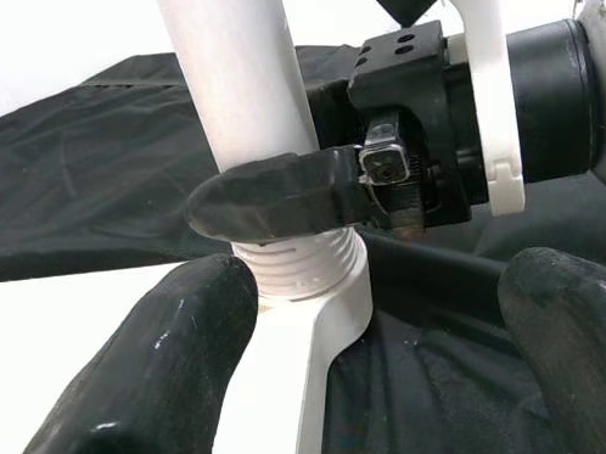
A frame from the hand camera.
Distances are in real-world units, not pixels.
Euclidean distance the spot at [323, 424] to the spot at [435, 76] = 13.4 cm
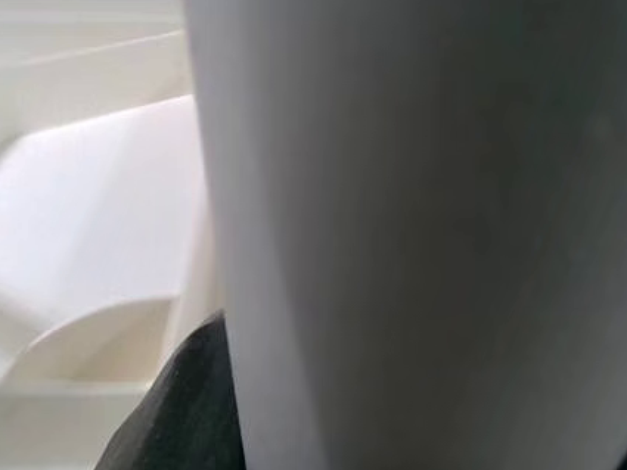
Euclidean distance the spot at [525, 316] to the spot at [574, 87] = 2.1 cm
